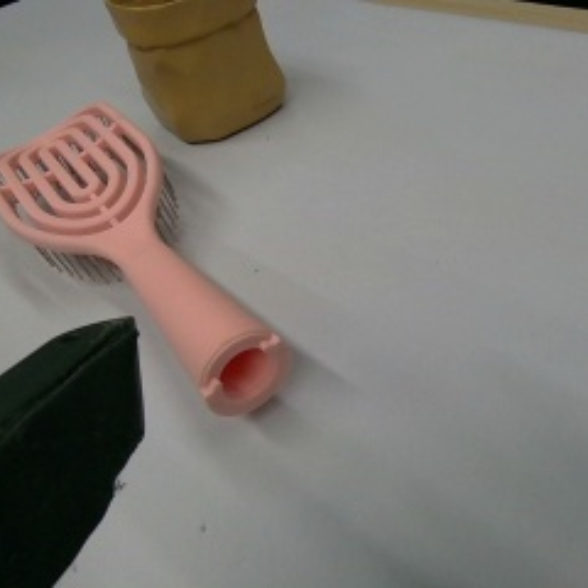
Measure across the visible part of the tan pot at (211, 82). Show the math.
Real size ≈ 7.3 cm
Opposite edges: (138, 79), (261, 32)
Size in pixels = sqrt((261 - 138)^2 + (79 - 32)^2) = 132 px
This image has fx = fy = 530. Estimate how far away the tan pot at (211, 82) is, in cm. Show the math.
Depth = focal length * real size / size in pixels = 530 * 7.3 / 132 = 29.3 cm
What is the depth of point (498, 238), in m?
0.225
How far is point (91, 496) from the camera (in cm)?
7.4
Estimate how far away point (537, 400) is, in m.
0.172
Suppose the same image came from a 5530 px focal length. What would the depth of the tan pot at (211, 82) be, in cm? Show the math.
Depth = focal length * real size / size in pixels = 5530 * 7.3 / 132 = 305.8 cm
